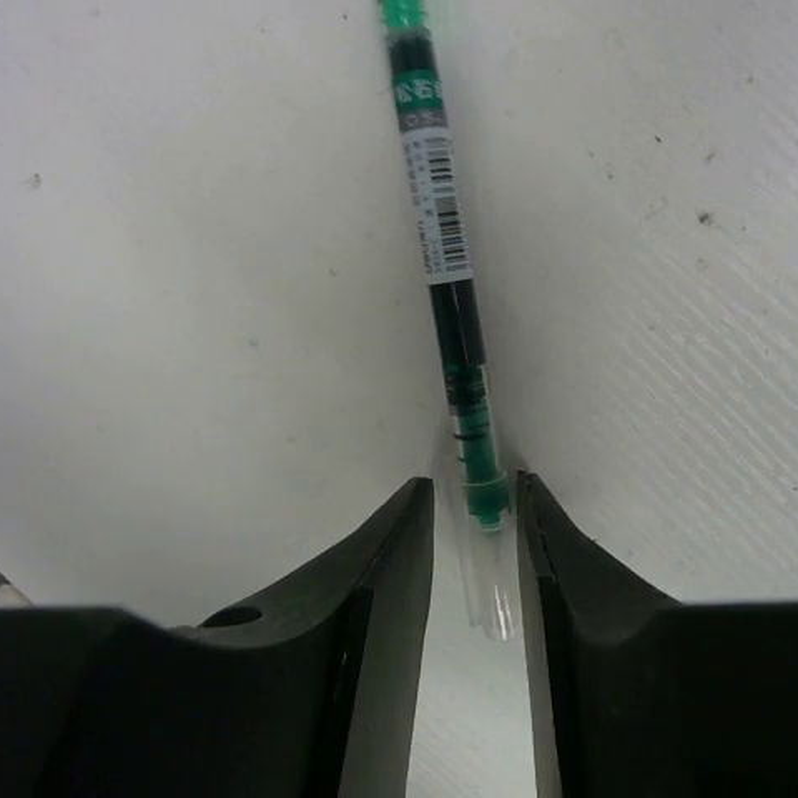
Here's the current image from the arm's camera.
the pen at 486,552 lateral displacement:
Right: 0.2 cm.
